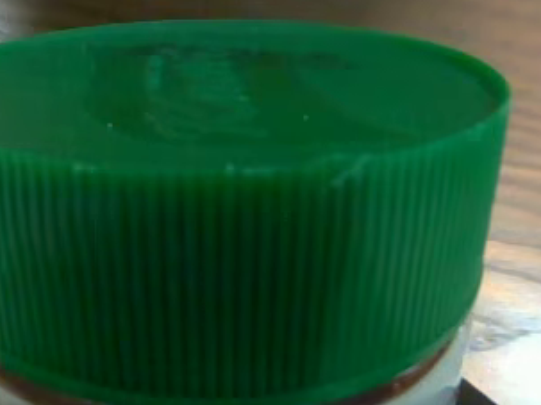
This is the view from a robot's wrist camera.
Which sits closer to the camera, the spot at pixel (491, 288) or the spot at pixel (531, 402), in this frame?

the spot at pixel (491, 288)

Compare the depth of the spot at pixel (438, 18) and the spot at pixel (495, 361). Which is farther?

the spot at pixel (495, 361)

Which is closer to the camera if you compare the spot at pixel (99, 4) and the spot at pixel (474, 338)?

the spot at pixel (99, 4)

